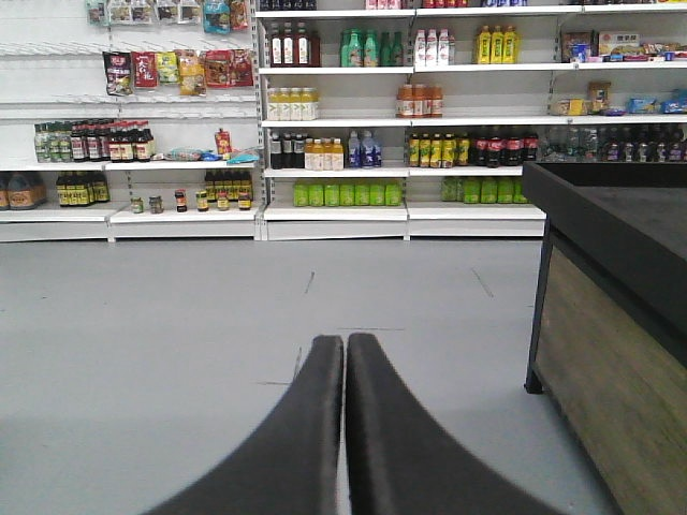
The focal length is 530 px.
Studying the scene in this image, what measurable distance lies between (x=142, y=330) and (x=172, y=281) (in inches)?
20.36

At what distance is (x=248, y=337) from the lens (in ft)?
6.863

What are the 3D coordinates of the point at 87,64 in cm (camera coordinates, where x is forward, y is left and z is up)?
(334.2, 157.1, 110.1)

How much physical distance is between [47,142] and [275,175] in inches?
55.28

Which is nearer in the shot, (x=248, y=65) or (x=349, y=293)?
(x=349, y=293)

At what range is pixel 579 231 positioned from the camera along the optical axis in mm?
1212

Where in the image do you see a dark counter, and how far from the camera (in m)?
(612,355), 1.177 m

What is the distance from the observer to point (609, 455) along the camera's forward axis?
1.188m

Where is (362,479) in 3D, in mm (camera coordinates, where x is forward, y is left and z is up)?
(84, -3, -37)

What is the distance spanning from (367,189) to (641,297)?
2385mm

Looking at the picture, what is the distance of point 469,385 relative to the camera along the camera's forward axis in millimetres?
1762

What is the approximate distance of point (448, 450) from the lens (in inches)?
2.94

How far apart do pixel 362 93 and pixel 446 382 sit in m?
2.124

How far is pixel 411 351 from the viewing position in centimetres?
197.7

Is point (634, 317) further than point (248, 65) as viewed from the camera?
No

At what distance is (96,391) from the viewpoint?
1.758 metres

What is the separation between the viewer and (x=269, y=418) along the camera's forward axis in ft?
0.263

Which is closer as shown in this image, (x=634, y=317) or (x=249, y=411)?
(x=634, y=317)
